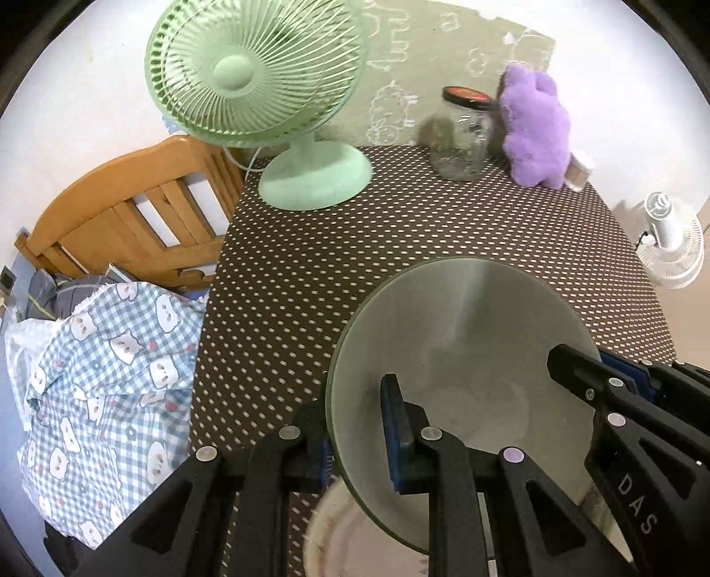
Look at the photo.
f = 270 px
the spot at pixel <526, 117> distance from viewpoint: 27.9 centimeters
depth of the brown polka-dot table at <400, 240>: 30.5 centimeters
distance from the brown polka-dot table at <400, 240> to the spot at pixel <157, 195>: 49.4 centimeters
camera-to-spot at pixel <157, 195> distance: 40.9 centimeters
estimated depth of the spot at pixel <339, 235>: 31.3 centimeters
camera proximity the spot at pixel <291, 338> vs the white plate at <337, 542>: The white plate at <337, 542>
